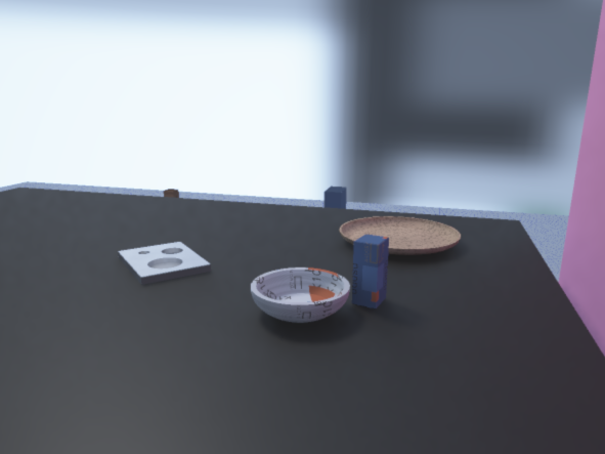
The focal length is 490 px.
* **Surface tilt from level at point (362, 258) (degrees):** 90 degrees
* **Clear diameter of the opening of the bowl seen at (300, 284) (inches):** 3.1 in
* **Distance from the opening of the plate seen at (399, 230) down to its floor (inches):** 0.5 in
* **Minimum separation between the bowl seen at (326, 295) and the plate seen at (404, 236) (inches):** 5.1 in
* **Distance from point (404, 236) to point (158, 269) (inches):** 12.9 in
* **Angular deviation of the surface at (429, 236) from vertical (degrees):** 88 degrees
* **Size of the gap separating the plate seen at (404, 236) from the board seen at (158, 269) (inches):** 6.9 in
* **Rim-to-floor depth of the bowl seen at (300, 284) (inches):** 0.8 in
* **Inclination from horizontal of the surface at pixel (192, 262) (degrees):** 2 degrees
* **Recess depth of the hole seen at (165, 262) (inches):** 0.2 in
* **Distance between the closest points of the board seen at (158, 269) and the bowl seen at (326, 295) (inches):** 3.9 in
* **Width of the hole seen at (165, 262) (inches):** 1.5 in
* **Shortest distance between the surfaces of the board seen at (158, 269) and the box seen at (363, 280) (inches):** 6.8 in
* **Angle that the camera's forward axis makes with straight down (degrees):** 75 degrees
